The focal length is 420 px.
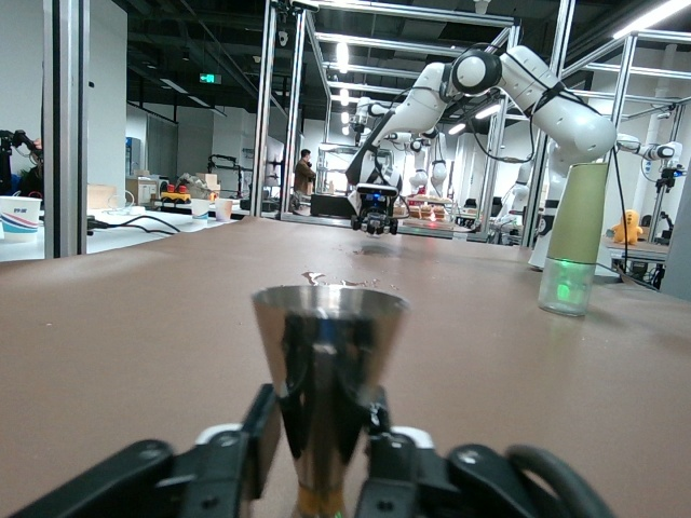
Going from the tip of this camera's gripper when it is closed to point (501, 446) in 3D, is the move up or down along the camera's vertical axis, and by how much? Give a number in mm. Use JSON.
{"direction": "down", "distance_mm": 56}

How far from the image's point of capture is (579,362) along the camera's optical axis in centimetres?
43.8

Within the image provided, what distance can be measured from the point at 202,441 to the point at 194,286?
49.2 centimetres

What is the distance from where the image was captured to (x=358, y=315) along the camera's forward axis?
108 millimetres

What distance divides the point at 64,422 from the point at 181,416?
66 mm

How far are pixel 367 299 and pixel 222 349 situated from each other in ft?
0.94

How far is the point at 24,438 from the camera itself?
0.750 ft

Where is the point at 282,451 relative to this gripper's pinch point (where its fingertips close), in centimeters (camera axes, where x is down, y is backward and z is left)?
(4.6, -7.6, 2.8)

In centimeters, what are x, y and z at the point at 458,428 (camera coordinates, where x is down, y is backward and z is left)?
(11.3, -28.5, -7.5)

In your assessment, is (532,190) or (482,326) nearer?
(482,326)

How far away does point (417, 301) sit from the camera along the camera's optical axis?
63.5 centimetres

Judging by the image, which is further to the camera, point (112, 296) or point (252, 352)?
point (112, 296)

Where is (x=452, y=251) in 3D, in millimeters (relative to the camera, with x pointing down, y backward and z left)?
(-37, -1342, -333)

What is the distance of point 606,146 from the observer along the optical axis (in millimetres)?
1001

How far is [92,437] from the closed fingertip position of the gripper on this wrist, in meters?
0.16

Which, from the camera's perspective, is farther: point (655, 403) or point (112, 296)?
point (112, 296)

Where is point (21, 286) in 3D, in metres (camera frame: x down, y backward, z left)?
(0.027, -0.494, 0.391)

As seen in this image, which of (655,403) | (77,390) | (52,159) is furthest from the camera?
(52,159)

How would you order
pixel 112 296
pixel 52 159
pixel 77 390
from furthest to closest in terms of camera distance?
pixel 52 159, pixel 112 296, pixel 77 390

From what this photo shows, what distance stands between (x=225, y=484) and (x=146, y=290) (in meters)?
0.50

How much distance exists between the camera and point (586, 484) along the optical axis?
0.24m

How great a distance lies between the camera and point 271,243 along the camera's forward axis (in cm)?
110.5

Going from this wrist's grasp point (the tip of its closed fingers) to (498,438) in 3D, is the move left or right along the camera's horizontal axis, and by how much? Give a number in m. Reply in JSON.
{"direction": "right", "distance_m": 0.110}

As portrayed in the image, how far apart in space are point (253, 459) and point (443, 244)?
148.2cm

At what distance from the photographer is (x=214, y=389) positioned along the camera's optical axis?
305mm

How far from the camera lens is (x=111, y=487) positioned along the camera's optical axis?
9.5 centimetres

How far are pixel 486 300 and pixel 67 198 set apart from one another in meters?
0.64
